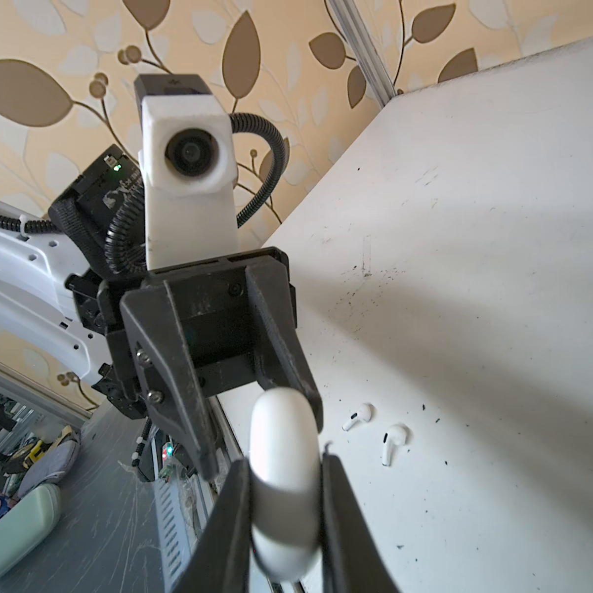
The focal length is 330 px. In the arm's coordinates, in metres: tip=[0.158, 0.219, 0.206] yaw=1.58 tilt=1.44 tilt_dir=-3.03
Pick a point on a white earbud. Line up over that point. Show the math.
White earbud: at (396, 437)
Going straight down, the gripper lands at: (280, 477)
Offset right in the image ≈ -0.020 m, after correcting for the viewing angle (in raw pixels, the point is right of the landing spot)
Offset up in the image ≈ 0.111 m
Image right, in the arm's axes = (cos(yaw), sin(yaw)) = (cos(1.58), sin(1.58)) = (-0.009, 1.000)
Image up, in the arm's axes = (-sin(yaw), cos(yaw)) = (-1.000, -0.009)
Move = offset right × image right + offset up × image up = -0.020 × (-0.009, 1.000) + 0.111 × (-1.000, -0.009) = (-0.111, -0.021) m
Target = tip + move = (0.158, 0.219) + (-0.111, -0.021) = (0.047, 0.198) m
Length of the move = √((-0.111)² + (-0.021)²) = 0.113 m
Lined up before the move (within 0.02 m)? 0.113 ≥ 0.02, so no
